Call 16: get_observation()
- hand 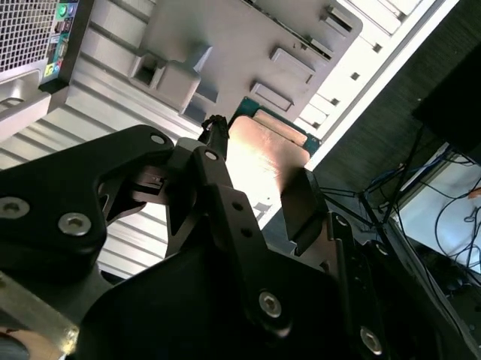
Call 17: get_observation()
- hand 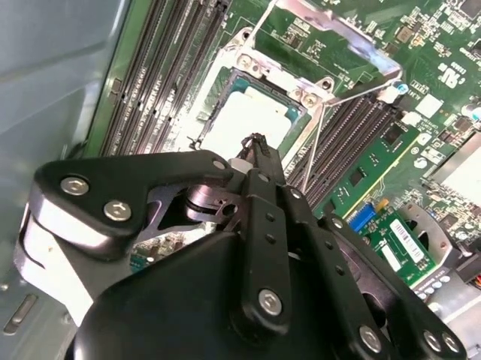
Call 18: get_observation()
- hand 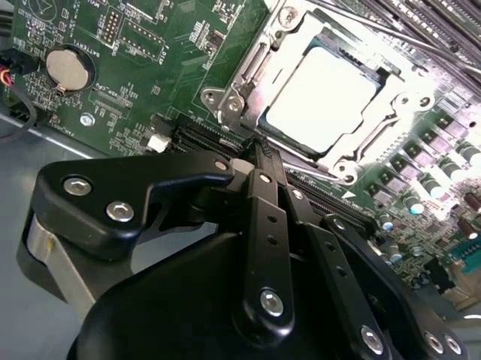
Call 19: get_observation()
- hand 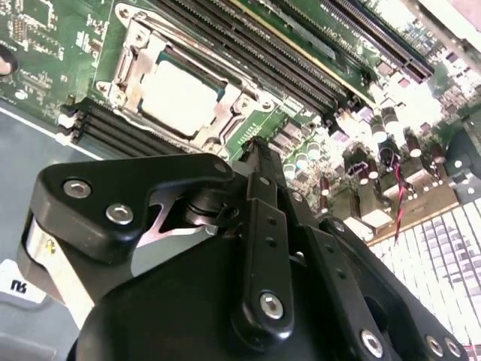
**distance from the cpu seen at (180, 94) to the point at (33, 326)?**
around 6.2 in

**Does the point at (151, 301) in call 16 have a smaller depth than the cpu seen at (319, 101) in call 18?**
yes

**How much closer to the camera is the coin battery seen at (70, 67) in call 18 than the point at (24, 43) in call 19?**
1.6 in

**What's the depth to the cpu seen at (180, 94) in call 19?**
around 7.2 in

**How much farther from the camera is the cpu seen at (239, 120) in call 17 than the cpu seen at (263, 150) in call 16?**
1.4 in

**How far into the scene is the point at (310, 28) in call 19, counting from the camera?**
around 5.8 in

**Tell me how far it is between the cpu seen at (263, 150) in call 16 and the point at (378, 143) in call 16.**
around 53.1 in

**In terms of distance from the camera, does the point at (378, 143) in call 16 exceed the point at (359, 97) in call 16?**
yes

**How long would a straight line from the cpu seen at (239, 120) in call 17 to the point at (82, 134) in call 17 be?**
around 4.1 in

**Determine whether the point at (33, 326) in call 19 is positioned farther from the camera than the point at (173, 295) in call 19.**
yes

